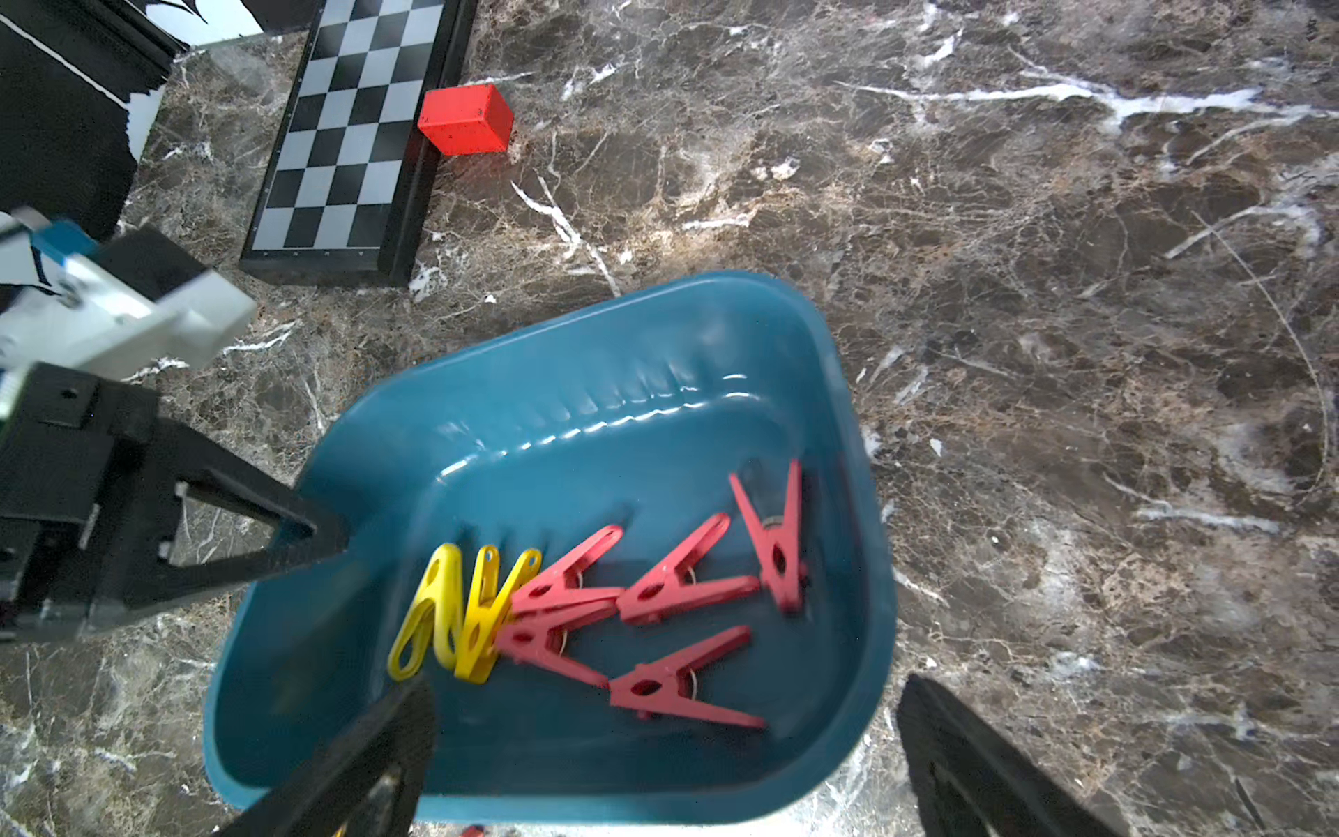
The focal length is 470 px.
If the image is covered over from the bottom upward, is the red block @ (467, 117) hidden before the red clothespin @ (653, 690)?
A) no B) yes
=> A)
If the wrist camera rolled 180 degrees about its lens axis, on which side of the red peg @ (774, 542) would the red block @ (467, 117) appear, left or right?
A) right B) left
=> A)
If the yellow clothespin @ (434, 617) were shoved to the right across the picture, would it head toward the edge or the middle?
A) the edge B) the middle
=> B)
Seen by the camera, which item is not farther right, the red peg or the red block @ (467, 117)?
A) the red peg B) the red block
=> B)
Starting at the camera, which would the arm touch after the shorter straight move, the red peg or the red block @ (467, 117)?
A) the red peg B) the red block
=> A)
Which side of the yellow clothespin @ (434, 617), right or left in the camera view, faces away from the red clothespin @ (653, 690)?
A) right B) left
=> B)
